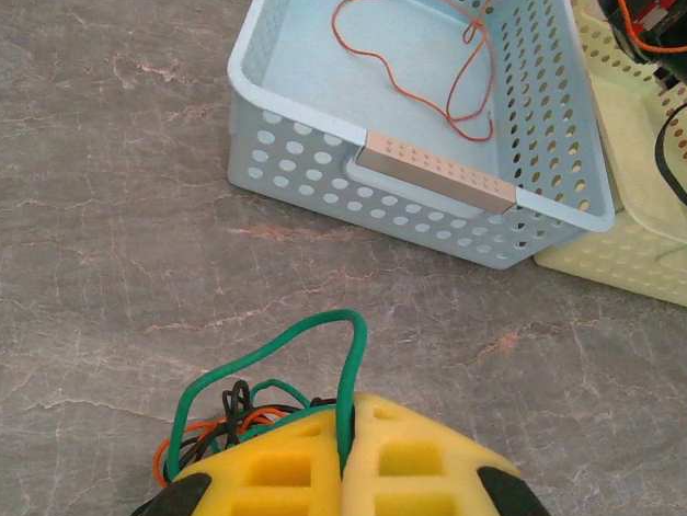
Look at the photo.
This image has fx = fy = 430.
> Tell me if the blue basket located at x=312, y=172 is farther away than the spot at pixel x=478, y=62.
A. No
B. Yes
A
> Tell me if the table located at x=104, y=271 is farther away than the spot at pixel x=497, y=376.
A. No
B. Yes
A
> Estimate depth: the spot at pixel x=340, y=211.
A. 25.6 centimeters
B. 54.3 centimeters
A
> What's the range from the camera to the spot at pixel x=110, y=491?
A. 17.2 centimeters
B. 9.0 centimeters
A
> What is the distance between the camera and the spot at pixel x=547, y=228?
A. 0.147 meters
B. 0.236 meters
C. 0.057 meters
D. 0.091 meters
B
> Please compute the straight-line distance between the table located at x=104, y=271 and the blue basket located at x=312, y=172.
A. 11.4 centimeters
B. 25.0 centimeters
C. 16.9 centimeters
A
